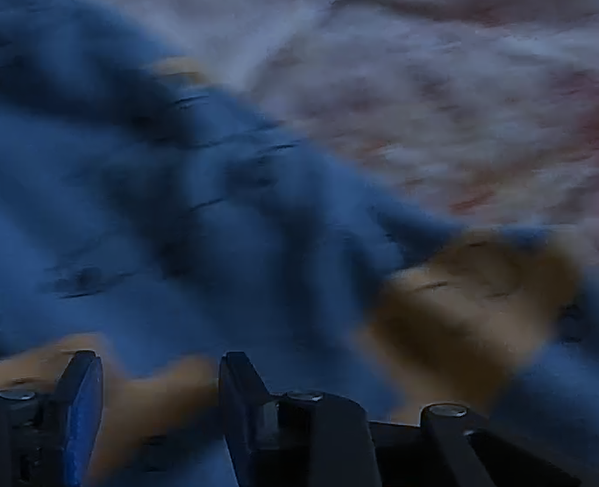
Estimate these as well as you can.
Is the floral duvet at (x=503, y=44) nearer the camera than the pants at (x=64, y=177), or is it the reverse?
The pants.

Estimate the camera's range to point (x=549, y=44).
Roughly 24.5 centimeters.

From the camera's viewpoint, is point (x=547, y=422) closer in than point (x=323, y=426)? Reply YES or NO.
NO.

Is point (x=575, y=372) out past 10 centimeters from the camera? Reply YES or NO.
YES.

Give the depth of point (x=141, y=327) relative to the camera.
Roughly 18.0 centimeters.

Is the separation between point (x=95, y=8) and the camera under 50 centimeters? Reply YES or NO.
YES.

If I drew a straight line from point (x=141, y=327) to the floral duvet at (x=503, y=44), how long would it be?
Roughly 17.8 centimeters.

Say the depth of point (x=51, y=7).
Roughly 23.3 centimeters.

